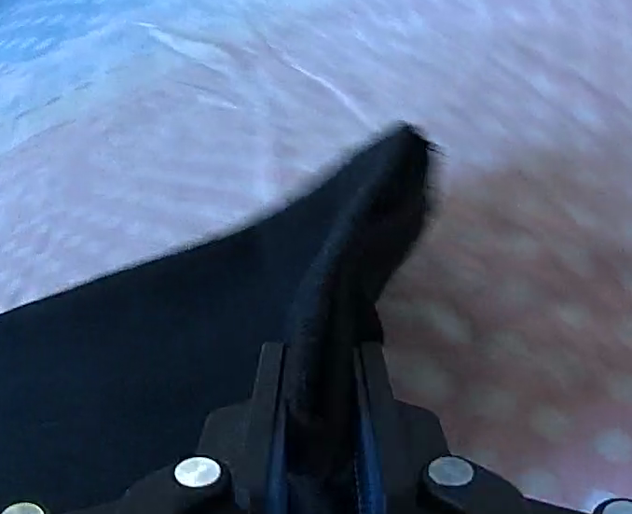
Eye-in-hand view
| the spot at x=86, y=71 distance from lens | 50.2 cm. |
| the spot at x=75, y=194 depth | 33.8 cm. |
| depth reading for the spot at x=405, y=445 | 8.9 cm. |
